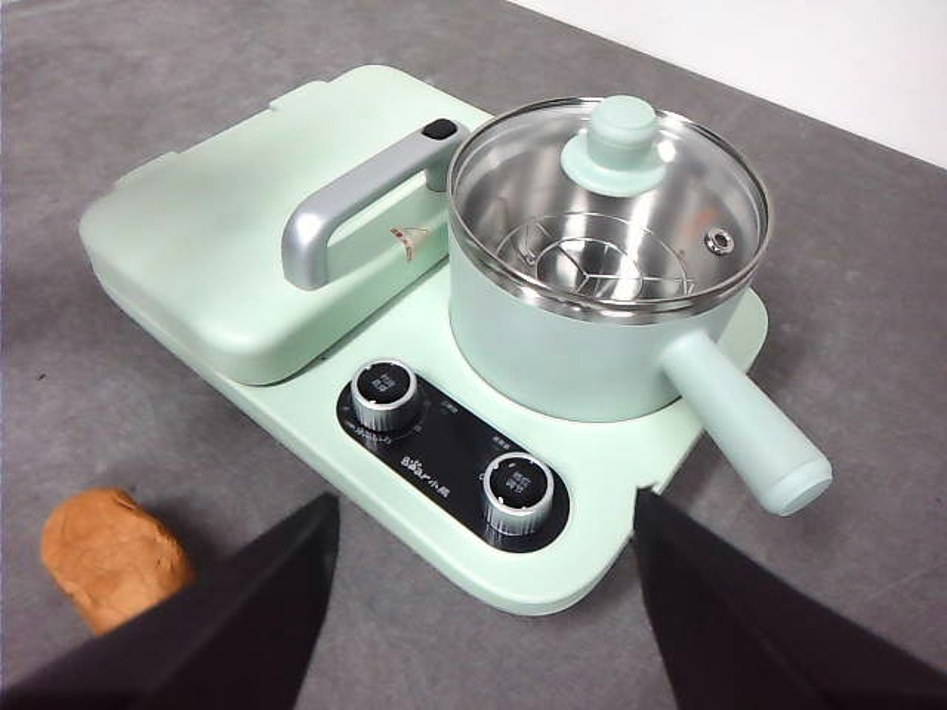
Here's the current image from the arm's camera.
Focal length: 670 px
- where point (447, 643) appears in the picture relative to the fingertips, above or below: below
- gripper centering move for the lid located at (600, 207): right: 54 millimetres, then up: 22 millimetres
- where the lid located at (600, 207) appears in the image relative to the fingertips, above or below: above
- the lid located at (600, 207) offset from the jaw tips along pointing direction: 216 millimetres
